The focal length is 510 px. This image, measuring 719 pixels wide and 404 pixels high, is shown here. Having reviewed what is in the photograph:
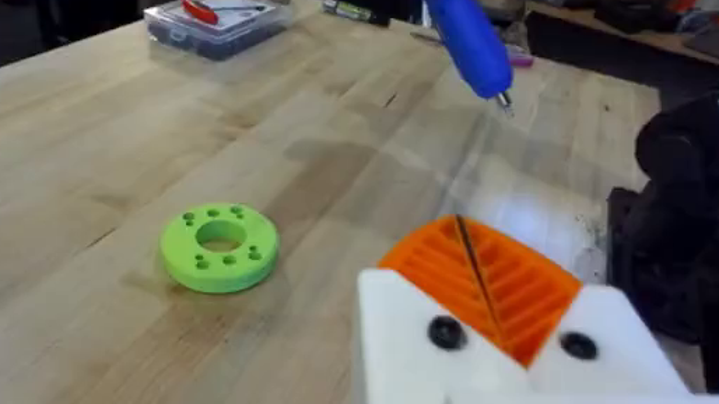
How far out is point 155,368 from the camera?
12.21 inches

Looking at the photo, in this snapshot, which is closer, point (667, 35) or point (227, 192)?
point (227, 192)

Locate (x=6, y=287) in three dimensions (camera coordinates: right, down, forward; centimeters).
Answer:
(-24.6, 5.9, 34.1)

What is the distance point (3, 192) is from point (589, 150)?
2.076 feet

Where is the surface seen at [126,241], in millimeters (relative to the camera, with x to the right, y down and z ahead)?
(-185, 31, 394)

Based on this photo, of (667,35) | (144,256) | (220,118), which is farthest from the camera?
(667,35)

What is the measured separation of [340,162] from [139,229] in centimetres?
21.6

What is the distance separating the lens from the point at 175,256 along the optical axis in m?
0.36

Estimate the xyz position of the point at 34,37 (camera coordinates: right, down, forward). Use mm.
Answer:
(-1816, -922, 2773)

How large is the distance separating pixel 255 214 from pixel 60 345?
0.549 ft

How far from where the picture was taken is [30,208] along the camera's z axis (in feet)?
1.33

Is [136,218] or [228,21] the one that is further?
[228,21]

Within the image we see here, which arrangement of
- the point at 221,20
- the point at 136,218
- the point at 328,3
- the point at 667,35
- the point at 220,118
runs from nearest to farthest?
the point at 136,218, the point at 220,118, the point at 221,20, the point at 328,3, the point at 667,35

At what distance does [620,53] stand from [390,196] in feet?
5.42

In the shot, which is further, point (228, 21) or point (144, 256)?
point (228, 21)

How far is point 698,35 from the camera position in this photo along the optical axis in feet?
5.66

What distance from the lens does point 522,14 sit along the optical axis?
1.68 meters

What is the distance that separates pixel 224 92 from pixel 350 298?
35.6 cm

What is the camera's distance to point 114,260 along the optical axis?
376 mm

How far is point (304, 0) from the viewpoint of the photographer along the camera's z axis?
98.7cm

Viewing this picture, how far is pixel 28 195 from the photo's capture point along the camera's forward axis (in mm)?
420

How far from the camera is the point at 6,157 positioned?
1.497 ft

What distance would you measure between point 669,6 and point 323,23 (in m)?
1.65
